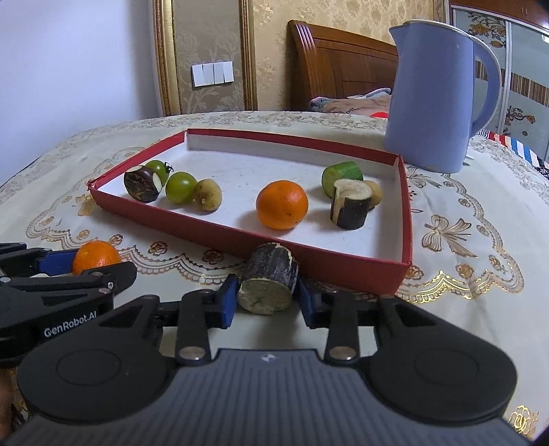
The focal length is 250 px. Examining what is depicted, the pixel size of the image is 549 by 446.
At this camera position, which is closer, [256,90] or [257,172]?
[257,172]

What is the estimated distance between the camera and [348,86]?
1214 mm

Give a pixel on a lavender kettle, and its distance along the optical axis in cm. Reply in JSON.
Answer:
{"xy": [436, 100], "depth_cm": 27.8}

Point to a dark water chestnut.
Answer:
(142, 184)

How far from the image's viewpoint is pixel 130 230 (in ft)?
0.741

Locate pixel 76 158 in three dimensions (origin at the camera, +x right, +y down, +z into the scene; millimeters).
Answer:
(-409, -127, 427)

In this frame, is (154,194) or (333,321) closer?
(333,321)

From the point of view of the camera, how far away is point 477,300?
13.8 centimetres

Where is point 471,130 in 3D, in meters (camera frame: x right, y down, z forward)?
(0.341, -0.144, 0.306)

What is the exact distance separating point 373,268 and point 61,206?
1.242ft

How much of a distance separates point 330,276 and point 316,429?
13.4 centimetres

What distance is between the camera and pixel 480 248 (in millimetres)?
182

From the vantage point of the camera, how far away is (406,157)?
13.57 inches

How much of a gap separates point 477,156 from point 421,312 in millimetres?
521

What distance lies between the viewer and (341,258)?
149 mm

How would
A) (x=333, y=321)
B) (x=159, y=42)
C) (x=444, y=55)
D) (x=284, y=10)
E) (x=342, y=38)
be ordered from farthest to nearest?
(x=342, y=38) → (x=284, y=10) → (x=159, y=42) → (x=444, y=55) → (x=333, y=321)

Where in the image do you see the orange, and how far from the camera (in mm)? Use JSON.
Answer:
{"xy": [96, 261], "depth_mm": 154}

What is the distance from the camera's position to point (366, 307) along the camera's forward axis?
89mm

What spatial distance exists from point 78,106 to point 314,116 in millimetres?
852

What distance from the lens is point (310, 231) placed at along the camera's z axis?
215mm
